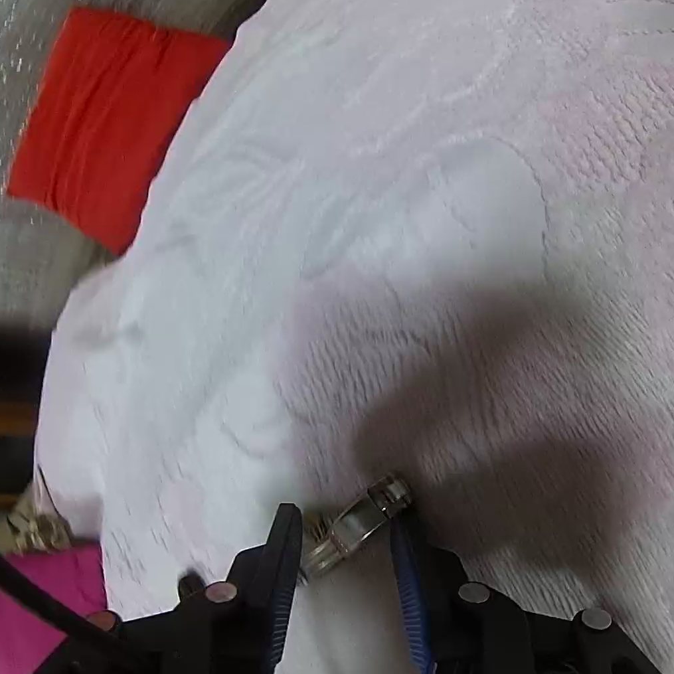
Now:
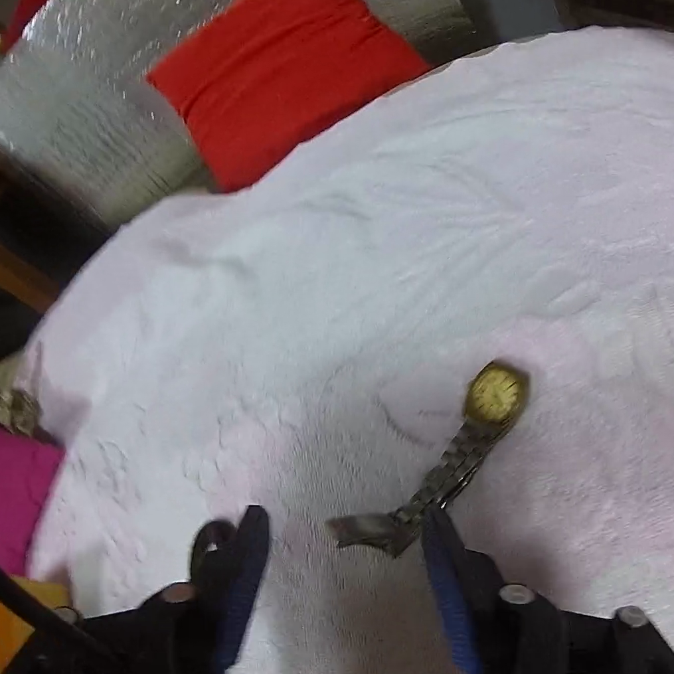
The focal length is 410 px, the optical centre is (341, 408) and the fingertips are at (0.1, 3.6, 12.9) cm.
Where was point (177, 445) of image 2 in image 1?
[145, 517]
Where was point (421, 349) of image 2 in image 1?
[241, 358]
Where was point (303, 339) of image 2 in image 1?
[181, 382]
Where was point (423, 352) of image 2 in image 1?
[242, 361]
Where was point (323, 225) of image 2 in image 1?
[169, 262]
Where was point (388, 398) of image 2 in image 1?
[228, 420]
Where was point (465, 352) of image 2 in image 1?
[268, 346]
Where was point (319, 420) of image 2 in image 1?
[200, 461]
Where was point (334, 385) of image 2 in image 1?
[197, 425]
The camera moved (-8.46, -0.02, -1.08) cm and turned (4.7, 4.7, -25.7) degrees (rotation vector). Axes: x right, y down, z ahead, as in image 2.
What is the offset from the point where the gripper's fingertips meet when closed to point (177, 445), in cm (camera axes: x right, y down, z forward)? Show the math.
In image 1: (145, 517)
Lens distortion: too large to triangulate
Estimated depth ≈ 28.1 cm
Right of the camera ≈ -11.9 cm
Down from the camera ≈ 2.7 cm
Offset = (right, down, depth) - fingertips = (-11.9, 2.7, 28.1) - (0.1, 3.6, 12.9) = (-12.0, -0.9, 15.2) cm
Is that point where the fingertips would close? no
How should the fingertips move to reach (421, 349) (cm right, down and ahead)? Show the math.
In image 1: (241, 358)
Lens distortion: small
Without the rotation = (241, 358) rotated by (-4.7, -4.7, 25.7) degrees = (232, 344)
Shift in x = 232 - 421 = -189 px
Pixels from centre = 232 - 341 = -109 px
Depth = (focal length × move right - pixels from centre × move ahead) / shift = (410 × (-8.46) - (-109) × (-1.08)) / (-189) = (-3468.6 - 117.72) / (-189) = -3586.32 / (-189) = 19.0 cm
Right of the camera = (x - centre x) × depth / focal length = (421 - 341) × 19.0 / 410 = 3.7 cm
Down from the camera = (y - centre y) × depth / focal length = (349 - 408) × 19.0 / 410 = -2.7 cm
Offset = (right, down, depth) - fingertips = (3.7, -2.7, 19.0) - (0.1, 3.6, 12.9) = (3.6, -6.3, 6.1) cm
Is that point where the fingertips would close? no
